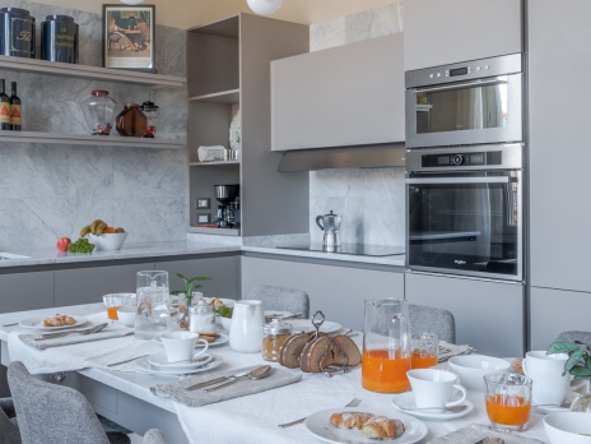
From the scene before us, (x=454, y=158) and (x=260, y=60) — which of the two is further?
(x=260, y=60)

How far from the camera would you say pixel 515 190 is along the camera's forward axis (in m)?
3.10

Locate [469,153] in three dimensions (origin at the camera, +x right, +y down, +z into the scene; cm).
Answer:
(77, -30, 326)

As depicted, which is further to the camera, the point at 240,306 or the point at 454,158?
the point at 454,158

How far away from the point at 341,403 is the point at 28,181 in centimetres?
314

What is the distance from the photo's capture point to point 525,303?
3.08 m

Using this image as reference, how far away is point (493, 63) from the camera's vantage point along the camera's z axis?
314 cm

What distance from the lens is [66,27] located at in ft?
13.2

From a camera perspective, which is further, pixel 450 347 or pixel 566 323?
pixel 566 323

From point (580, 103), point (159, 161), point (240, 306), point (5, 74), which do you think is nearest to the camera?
point (240, 306)

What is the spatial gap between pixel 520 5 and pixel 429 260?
1181mm

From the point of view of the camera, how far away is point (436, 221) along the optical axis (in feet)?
11.1

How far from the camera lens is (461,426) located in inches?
54.7

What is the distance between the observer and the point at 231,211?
4.70 metres

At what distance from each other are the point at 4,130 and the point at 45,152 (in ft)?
1.45

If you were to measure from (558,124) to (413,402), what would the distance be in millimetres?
1824

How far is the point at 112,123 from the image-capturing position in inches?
176

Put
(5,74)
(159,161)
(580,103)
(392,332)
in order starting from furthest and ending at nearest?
1. (159,161)
2. (5,74)
3. (580,103)
4. (392,332)

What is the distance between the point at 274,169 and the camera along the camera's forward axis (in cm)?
462

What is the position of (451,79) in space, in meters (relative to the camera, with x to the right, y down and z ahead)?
(0.70, -0.64, 3.30)

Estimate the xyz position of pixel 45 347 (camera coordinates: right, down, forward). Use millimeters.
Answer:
(-719, 360, 2022)

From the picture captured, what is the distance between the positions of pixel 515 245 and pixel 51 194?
2.65 metres

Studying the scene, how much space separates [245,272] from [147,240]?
2.50ft
